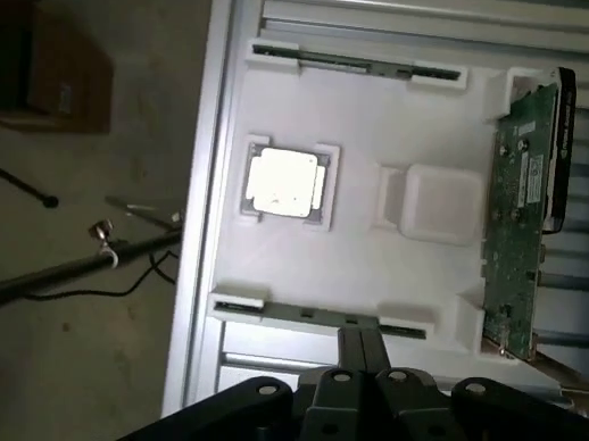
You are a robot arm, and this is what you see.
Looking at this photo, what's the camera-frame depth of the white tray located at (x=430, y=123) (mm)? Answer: 304
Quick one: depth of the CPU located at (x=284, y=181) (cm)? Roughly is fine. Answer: 29
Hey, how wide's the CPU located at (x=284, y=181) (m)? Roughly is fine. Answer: 0.05
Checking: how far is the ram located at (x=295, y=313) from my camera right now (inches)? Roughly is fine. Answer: 11
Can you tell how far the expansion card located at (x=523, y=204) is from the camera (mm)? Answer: 246
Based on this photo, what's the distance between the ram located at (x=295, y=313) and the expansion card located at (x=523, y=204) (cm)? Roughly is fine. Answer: 15
